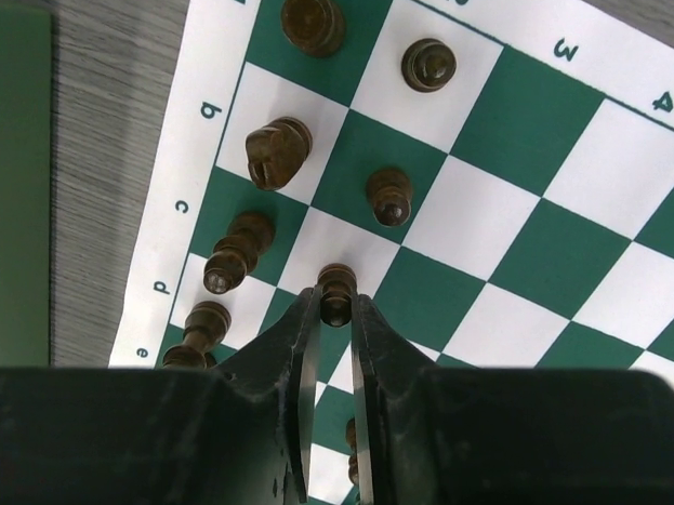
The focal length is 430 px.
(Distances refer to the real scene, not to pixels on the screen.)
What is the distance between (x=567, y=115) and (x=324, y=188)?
0.275ft

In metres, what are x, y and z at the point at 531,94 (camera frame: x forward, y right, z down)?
(0.133, 0.062, -0.050)

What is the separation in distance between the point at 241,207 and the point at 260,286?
0.109ft

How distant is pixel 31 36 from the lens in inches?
5.22

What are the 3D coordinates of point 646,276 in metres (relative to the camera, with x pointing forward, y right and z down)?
(0.155, 0.116, 0.009)

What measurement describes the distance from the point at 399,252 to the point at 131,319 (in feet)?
0.384

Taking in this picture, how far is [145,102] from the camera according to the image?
14.5 centimetres

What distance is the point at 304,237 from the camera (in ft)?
0.524

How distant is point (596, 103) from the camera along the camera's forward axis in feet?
0.436

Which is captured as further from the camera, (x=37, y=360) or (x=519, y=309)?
(x=37, y=360)

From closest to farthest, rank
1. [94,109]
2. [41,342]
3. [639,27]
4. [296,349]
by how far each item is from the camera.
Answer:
[296,349] → [639,27] → [94,109] → [41,342]

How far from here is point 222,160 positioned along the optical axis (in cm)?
15.0

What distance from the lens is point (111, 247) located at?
16.9cm

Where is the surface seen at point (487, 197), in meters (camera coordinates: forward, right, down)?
(0.148, 0.053, -0.019)

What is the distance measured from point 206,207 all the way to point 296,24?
3.02 inches

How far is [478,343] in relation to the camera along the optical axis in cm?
17.3

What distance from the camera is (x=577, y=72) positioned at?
130mm

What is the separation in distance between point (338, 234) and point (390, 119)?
0.045 m

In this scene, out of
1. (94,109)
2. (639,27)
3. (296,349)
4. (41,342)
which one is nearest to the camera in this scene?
(296,349)

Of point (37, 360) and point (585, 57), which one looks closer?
point (585, 57)

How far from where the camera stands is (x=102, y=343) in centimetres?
19.0

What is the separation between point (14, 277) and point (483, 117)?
0.635 ft

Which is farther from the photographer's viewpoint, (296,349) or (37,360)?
(37,360)
